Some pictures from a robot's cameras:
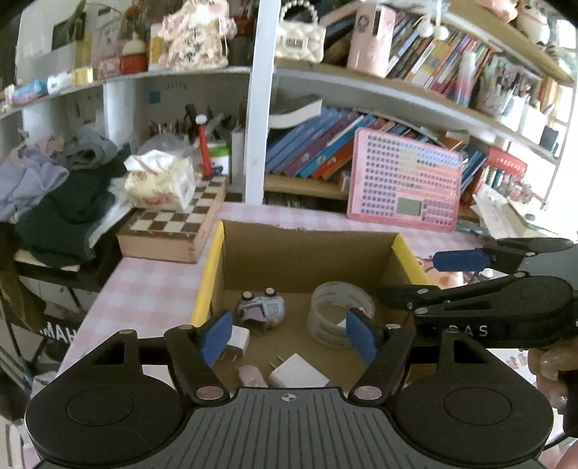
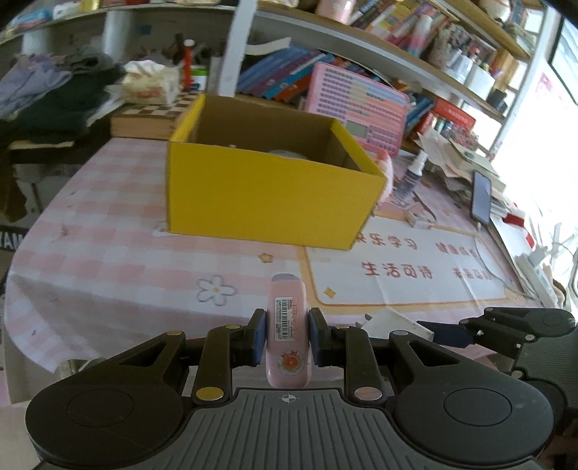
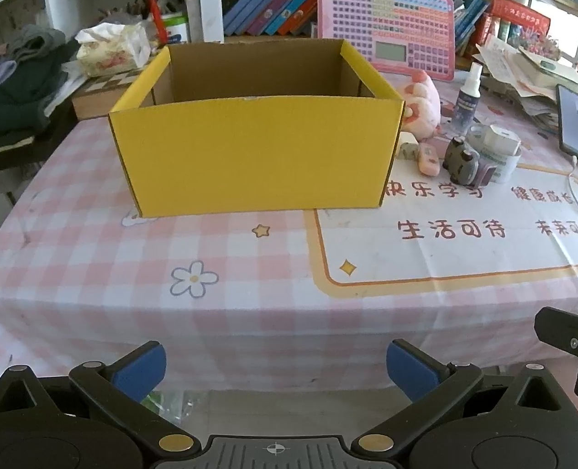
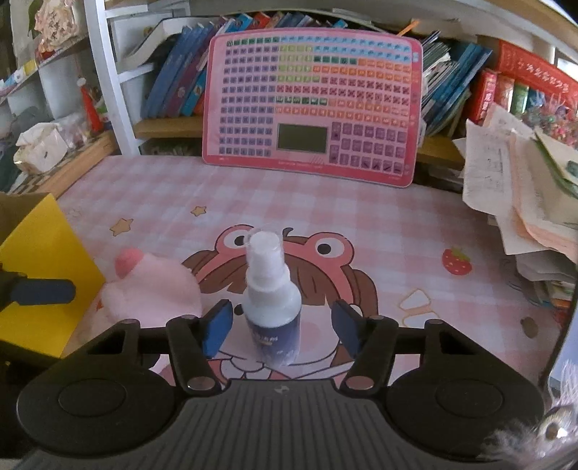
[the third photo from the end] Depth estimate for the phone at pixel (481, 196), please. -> Approx. 609 mm
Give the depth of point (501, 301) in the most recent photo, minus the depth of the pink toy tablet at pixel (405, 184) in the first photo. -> -395 mm
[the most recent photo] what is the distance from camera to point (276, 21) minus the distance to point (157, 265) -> Approx. 158 mm
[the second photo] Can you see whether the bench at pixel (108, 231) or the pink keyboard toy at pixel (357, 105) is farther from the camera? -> The pink keyboard toy
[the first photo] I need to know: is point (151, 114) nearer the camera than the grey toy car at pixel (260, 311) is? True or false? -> False
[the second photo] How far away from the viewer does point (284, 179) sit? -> Approx. 272 mm
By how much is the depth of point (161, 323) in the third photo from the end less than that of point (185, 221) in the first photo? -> 195 mm
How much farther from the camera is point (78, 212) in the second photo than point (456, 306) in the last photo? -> 71 mm
